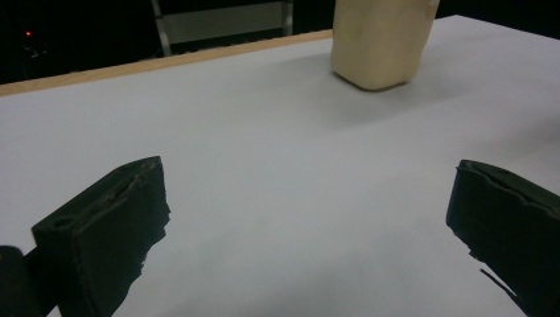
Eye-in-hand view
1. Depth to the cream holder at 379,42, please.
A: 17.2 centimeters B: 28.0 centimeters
B
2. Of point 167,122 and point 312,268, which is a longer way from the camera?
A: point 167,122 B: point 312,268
A
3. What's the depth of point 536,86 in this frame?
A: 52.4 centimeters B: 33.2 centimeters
B
